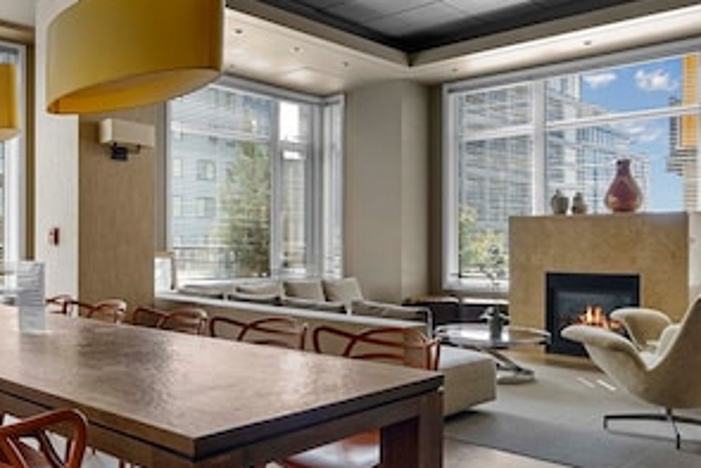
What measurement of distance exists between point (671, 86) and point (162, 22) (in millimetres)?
6679

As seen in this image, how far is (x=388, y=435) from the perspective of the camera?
2062 millimetres

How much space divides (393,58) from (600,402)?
4.46 meters

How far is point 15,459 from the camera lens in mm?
1329

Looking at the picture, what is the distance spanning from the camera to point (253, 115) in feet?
28.8

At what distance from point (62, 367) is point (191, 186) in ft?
20.1

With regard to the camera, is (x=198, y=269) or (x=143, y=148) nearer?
(x=143, y=148)

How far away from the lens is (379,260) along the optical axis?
887cm

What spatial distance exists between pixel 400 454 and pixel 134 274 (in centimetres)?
400

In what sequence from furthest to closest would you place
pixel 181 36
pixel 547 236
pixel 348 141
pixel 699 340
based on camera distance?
pixel 348 141 > pixel 547 236 > pixel 699 340 > pixel 181 36

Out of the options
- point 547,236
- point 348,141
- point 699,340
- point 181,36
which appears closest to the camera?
point 181,36

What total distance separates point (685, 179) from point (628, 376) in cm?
379

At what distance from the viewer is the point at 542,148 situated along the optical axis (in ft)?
27.7

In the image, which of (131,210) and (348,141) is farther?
(348,141)

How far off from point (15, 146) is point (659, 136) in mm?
6511

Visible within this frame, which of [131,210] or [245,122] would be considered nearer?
[131,210]

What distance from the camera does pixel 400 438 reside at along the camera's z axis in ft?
6.67

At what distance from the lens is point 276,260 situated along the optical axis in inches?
355

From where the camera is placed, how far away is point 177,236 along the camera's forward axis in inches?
310

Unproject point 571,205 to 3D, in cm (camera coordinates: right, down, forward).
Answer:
(228, -28, 784)

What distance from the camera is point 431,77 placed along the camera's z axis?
8781 mm

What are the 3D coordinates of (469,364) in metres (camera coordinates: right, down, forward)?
(0.78, 0.90, 4.88)

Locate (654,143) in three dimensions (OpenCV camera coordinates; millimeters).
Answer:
(3039, -903, 7724)
